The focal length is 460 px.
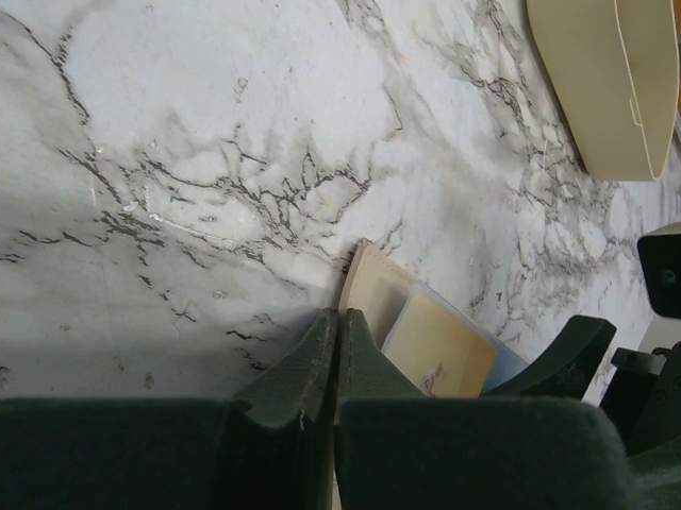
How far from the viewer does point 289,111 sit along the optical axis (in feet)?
0.441

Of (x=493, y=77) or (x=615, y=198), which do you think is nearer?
(x=493, y=77)

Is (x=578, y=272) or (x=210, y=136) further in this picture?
(x=578, y=272)

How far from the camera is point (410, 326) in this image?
16.4 centimetres

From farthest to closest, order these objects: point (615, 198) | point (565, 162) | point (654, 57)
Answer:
point (615, 198) > point (654, 57) > point (565, 162)

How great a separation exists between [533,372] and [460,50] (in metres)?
0.144

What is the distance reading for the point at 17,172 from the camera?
9.1 cm

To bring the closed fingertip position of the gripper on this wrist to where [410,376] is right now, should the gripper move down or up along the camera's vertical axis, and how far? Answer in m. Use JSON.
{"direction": "down", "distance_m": 0.024}

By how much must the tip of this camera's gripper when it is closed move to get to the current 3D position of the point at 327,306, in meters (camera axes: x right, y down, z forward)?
(-0.004, -0.004, 0.003)

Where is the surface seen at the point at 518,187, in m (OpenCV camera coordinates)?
(0.097, -0.037, 0.247)

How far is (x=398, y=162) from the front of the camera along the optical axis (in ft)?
0.563

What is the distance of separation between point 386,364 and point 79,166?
76 mm

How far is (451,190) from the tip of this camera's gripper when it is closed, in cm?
8.5

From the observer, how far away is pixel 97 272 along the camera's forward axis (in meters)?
0.102

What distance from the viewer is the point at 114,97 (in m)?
0.101

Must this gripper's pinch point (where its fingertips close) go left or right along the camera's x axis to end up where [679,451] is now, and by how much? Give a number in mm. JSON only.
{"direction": "right", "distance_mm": 97}

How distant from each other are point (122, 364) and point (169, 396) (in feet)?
0.051

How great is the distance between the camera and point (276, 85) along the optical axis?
0.131 m

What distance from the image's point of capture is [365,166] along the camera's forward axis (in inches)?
6.26

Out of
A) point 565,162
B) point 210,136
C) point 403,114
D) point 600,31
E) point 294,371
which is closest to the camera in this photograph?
point 294,371

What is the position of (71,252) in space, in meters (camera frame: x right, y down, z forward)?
(-0.056, -0.001, 0.098)

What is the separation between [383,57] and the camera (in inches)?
6.33

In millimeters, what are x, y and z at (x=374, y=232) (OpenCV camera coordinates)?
(12, -8, 165)

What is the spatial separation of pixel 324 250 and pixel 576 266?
254mm

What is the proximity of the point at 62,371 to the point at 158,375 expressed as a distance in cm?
2.1

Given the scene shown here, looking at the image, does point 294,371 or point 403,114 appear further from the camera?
point 403,114

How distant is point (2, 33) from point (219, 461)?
0.095 meters
